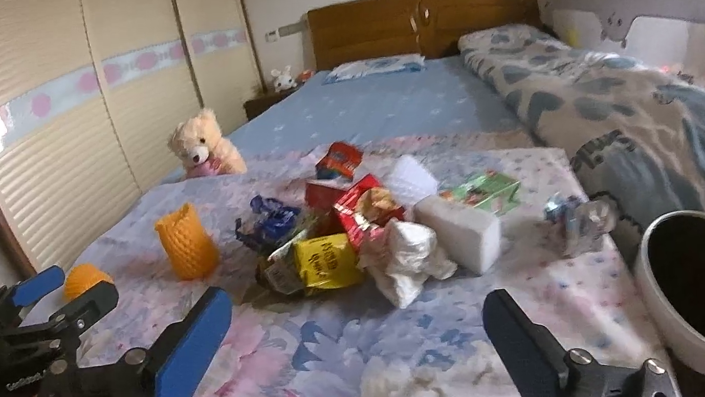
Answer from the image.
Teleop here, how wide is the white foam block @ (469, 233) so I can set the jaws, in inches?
About 1.6 inches

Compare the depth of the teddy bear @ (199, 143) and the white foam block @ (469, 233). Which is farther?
The teddy bear

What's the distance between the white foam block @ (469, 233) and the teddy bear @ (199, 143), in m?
About 0.600 meters

